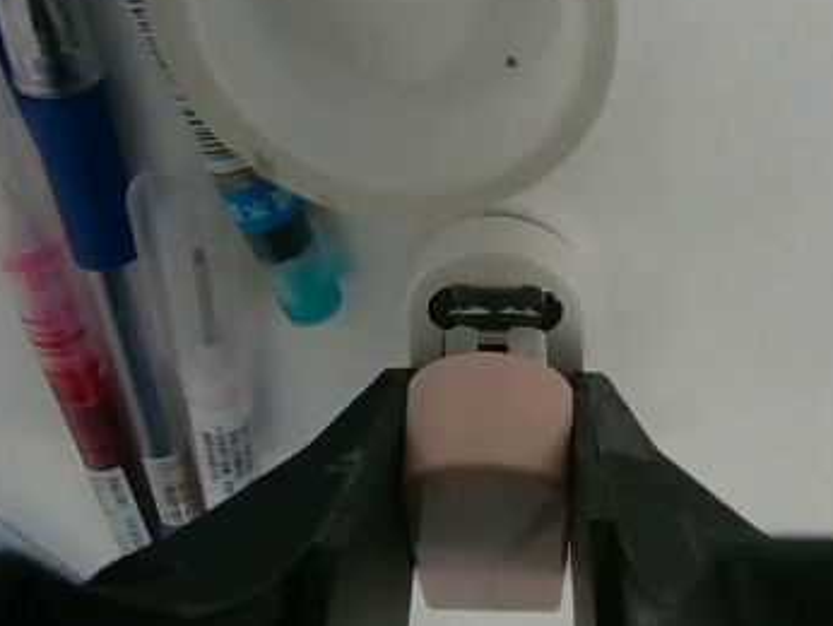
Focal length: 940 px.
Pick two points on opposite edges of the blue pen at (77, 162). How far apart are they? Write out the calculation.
Physical size ≈ 1.1 cm
Edge pixels: (46, 172), (119, 149)
Size in pixels = √((119 - 46)² + (172 - 149)²) = 77 px
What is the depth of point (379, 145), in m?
0.12
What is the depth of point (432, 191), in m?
0.11
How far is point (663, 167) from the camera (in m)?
0.13
